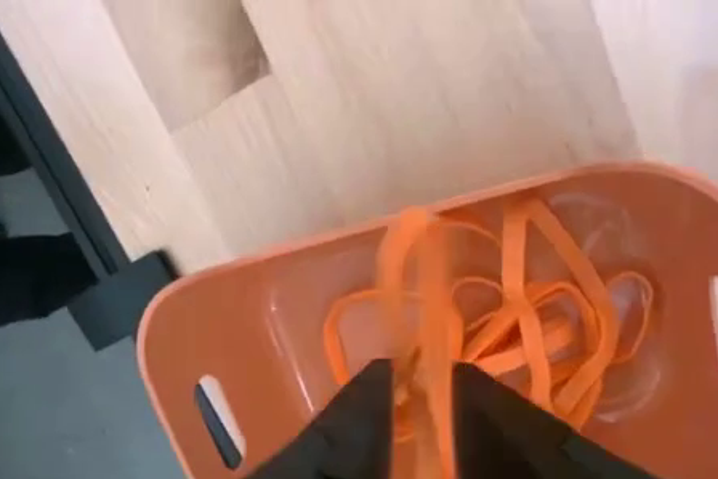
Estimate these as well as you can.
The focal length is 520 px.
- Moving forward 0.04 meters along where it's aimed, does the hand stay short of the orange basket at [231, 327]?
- Yes
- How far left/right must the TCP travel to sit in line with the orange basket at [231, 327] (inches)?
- 2.4 inches to the left
